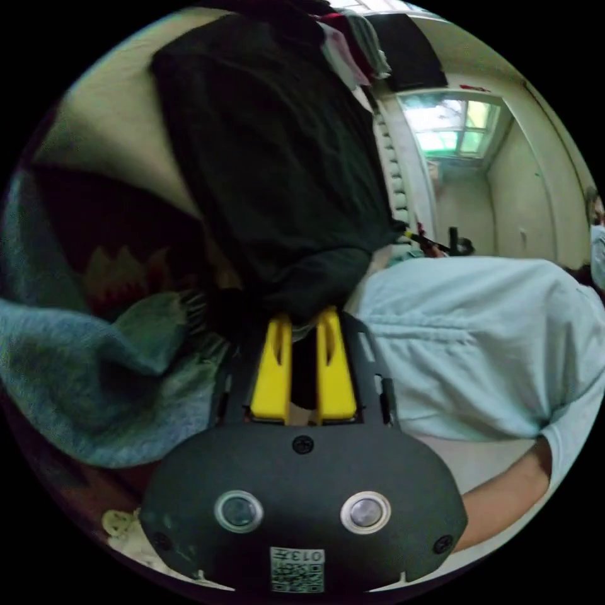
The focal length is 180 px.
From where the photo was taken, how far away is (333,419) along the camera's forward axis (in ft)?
0.198

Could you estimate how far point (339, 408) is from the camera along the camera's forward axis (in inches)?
2.45

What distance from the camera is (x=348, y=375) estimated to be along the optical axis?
7.5cm

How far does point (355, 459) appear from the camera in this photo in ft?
0.136

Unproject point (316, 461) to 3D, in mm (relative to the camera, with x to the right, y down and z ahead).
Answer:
(3, 46, 41)

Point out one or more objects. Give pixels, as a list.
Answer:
- black shirt (270,157)
- blue-green blanket (82,371)

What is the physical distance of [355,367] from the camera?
0.254ft

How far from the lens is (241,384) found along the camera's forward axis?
0.069 meters

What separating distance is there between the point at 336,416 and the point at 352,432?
0.012 m

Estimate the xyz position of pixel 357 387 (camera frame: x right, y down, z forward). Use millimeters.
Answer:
(22, 34, 69)

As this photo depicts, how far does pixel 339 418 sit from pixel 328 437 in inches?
0.56

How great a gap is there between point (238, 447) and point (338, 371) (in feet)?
0.168

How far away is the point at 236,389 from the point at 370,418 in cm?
5.6

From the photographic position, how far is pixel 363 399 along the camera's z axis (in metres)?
0.065

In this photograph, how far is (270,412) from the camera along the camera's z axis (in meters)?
0.061
